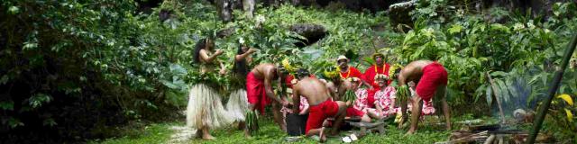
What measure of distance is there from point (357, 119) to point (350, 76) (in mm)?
986

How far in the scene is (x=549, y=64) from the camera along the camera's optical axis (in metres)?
6.54

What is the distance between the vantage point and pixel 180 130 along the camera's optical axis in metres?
7.79

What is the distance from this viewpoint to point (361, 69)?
952cm

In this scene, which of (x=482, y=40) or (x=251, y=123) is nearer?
(x=251, y=123)

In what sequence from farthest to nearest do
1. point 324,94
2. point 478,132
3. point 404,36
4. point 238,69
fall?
point 404,36 > point 238,69 > point 324,94 > point 478,132

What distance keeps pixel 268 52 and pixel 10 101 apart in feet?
11.3

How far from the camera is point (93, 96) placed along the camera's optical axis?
22.9 ft

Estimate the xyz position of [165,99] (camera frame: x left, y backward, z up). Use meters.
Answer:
(1.75, -9.08, -0.39)

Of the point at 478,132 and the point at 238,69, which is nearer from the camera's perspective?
the point at 478,132

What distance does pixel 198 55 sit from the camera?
6977 millimetres

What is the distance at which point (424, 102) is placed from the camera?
7.08 metres

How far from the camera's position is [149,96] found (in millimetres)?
8734

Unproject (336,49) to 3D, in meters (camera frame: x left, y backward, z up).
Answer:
(-0.79, -10.44, 0.38)

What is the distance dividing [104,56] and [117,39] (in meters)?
0.67

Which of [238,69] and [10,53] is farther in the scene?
[238,69]

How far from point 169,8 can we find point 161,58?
656cm

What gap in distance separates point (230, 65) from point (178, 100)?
1875 mm

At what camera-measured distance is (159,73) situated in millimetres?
7234

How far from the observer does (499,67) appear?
7559 millimetres

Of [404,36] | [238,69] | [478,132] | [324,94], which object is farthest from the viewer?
[404,36]

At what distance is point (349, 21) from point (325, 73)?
7.24m

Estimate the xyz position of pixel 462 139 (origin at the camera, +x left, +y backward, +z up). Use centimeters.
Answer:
(-140, -511, -55)
